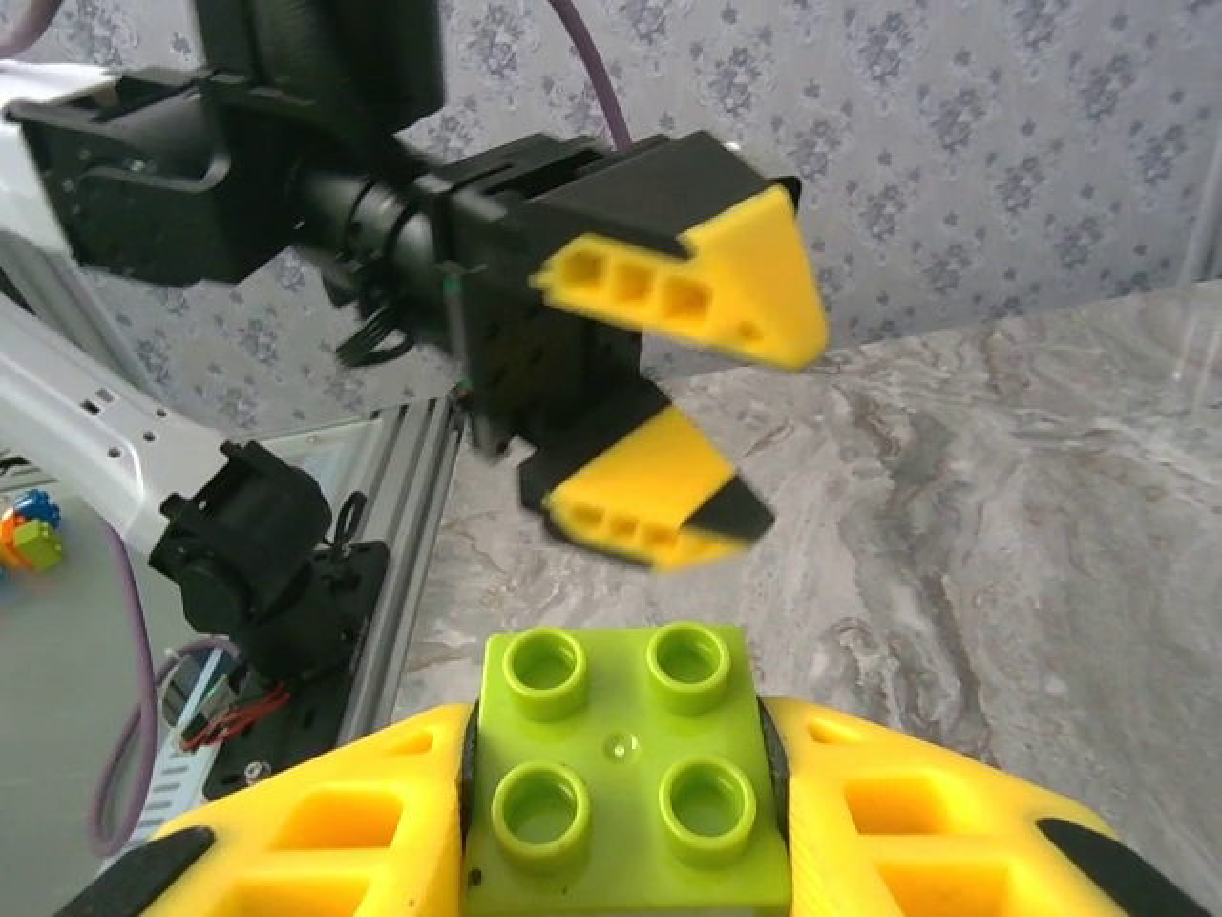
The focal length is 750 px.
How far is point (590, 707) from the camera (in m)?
0.08
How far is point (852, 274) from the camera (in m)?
0.68
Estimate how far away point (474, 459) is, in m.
0.64
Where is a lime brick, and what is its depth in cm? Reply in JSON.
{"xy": [621, 801], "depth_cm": 7.6}
